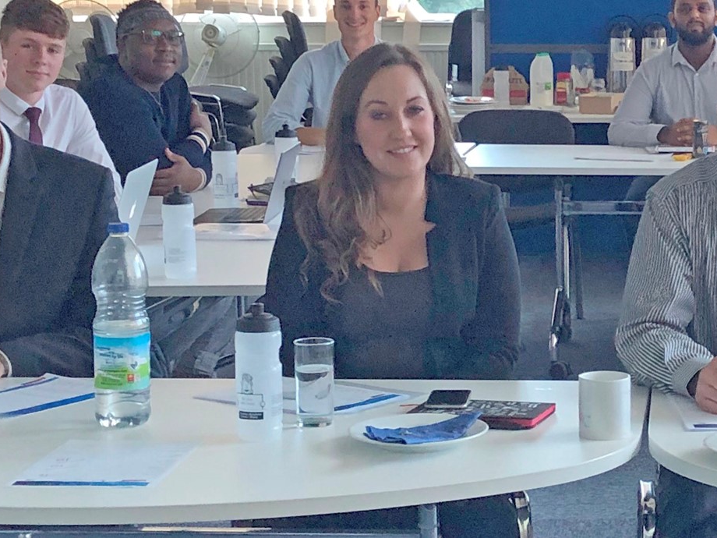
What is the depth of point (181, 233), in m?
2.75
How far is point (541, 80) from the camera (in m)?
6.46
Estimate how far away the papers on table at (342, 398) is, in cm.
190.8
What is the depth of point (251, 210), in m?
3.38
